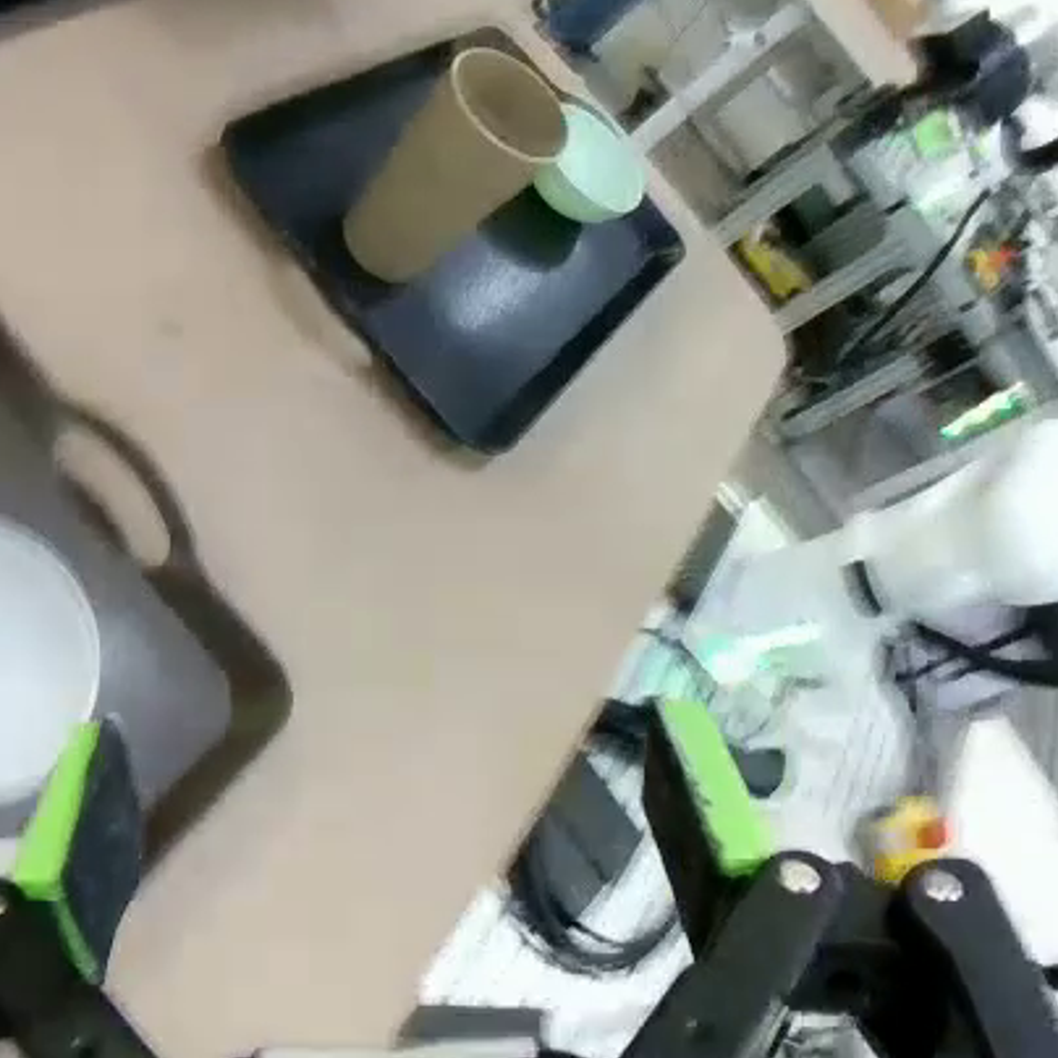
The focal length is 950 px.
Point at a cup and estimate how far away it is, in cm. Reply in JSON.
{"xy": [480, 140], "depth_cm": 51.8}
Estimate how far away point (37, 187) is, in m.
0.52
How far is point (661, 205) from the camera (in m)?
0.92
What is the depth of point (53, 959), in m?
0.08
